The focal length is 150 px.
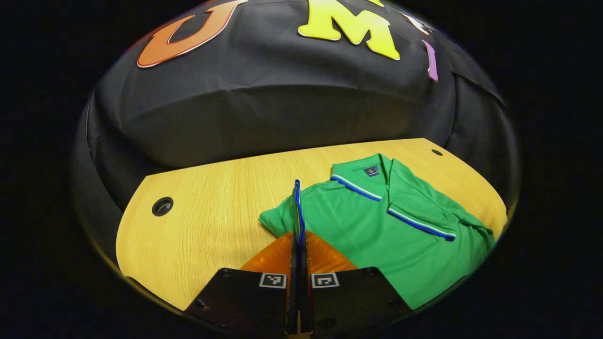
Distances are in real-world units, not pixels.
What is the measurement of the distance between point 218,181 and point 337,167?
0.770 ft

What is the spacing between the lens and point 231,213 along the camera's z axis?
0.203 m

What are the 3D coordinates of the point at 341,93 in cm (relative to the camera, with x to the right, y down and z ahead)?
(9.7, -22.0, 30.7)

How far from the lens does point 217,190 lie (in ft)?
0.795

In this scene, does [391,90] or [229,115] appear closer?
[229,115]

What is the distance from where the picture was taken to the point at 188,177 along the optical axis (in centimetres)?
26.7

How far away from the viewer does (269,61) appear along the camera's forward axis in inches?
8.70

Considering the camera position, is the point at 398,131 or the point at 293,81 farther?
the point at 398,131

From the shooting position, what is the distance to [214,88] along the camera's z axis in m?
0.221

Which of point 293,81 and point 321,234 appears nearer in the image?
point 321,234

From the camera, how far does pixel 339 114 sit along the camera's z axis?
34.3cm

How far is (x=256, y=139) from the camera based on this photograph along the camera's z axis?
0.325 meters

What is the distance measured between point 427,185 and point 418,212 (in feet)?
0.336

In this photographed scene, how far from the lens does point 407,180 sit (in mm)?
260

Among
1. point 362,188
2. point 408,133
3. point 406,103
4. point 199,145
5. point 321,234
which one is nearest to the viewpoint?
point 321,234

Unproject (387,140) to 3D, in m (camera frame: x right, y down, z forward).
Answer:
(0.300, -0.135, 0.453)

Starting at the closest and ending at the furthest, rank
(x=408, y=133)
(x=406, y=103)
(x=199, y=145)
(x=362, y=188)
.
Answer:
(x=362, y=188)
(x=199, y=145)
(x=406, y=103)
(x=408, y=133)

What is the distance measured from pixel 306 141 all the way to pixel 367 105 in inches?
8.19

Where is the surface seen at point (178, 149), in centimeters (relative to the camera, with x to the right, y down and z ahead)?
(-29.2, -6.8, 26.8)

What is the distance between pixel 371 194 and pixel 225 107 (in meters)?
0.338

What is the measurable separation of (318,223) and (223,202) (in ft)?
0.510

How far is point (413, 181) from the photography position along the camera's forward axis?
0.830 feet

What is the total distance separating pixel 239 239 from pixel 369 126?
17.42 inches
